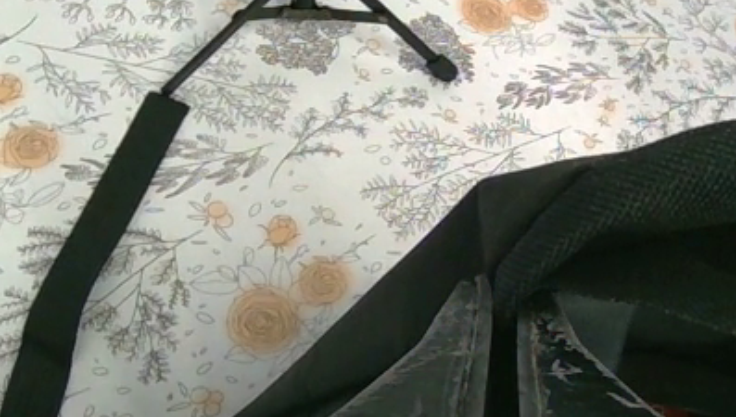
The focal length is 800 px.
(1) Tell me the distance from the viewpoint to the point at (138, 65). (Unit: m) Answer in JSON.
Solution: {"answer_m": 0.516}
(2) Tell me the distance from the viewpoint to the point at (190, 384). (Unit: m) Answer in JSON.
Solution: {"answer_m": 0.444}
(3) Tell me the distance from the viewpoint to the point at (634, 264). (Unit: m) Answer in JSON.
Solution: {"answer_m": 0.118}
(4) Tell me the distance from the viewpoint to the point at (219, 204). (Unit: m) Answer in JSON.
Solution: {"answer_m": 0.489}
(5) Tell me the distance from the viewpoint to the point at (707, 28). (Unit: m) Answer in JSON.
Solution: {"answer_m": 0.650}
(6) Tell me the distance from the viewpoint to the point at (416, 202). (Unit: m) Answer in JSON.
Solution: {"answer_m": 0.518}
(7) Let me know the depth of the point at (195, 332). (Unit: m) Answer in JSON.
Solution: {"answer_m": 0.456}
